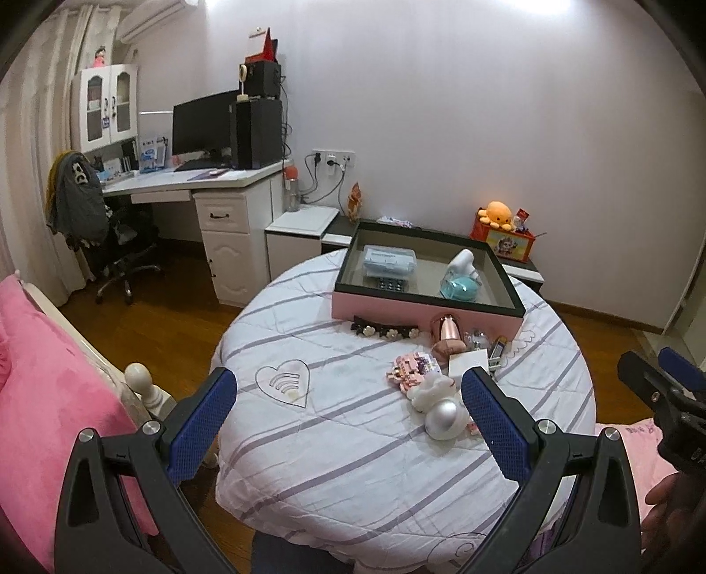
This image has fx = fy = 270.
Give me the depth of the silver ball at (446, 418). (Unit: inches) The depth is 8.9in.
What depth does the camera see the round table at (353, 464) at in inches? I'd say 8.5in.
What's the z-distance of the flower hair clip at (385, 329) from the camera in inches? About 14.3in.
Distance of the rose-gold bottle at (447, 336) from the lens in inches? 12.5in.
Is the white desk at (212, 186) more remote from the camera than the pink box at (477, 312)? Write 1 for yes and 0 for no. 1
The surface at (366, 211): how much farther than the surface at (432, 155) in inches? By about 10.3in.
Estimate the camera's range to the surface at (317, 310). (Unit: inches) Roughly 15.7in.
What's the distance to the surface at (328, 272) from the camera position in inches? Looks like 19.0in.
